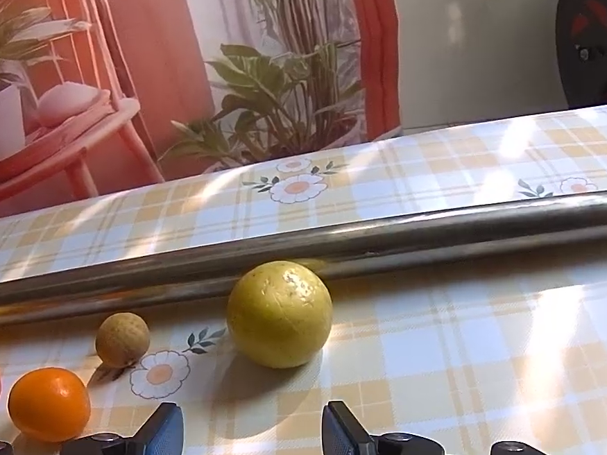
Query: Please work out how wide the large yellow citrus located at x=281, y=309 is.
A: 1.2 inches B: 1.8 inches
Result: B
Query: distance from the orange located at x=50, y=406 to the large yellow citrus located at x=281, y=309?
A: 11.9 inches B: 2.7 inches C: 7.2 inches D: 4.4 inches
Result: D
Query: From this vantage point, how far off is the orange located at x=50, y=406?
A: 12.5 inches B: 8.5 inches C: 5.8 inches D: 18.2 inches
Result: B
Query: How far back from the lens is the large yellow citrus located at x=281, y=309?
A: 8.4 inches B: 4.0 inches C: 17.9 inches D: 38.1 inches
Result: A
